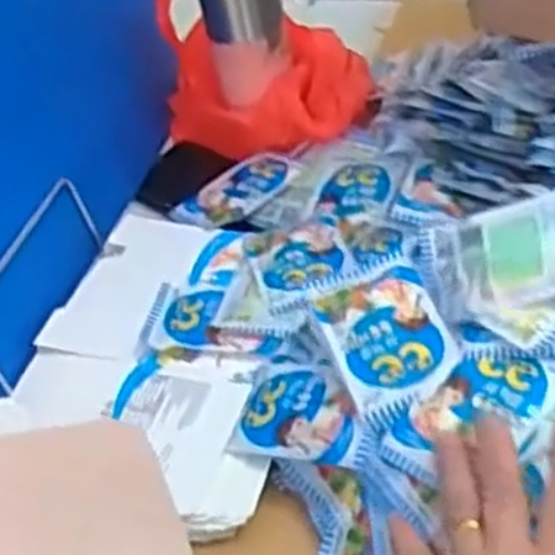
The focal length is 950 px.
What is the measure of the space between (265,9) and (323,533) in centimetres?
42.2

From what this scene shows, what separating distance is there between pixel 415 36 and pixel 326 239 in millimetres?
361

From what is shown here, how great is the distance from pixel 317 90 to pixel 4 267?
28.8cm

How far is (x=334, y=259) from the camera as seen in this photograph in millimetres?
641

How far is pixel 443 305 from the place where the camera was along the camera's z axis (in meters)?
0.541

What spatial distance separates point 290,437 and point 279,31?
36.7 cm

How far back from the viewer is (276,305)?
0.609 meters

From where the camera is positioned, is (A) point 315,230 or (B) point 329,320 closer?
(B) point 329,320

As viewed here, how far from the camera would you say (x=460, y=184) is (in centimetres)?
62.4

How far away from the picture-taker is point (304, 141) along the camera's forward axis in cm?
77.0

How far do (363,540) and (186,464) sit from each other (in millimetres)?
116

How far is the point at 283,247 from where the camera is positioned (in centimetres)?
66.1

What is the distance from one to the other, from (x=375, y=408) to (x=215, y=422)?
10.7cm

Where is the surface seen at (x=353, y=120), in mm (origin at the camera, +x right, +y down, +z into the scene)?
(62, -125, 764)

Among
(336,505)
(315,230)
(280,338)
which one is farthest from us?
(315,230)

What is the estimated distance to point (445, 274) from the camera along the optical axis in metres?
0.545

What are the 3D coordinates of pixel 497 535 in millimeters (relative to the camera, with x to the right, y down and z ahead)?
(101, 118, 420)

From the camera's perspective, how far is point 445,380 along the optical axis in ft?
1.667

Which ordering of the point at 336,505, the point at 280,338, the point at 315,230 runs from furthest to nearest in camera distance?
the point at 315,230 > the point at 280,338 > the point at 336,505

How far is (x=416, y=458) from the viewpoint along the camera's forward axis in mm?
484

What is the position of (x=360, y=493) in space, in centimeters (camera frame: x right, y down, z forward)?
(4.5, 11.6, 50.0)

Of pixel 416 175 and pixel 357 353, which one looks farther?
pixel 416 175

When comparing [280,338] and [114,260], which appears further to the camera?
[114,260]
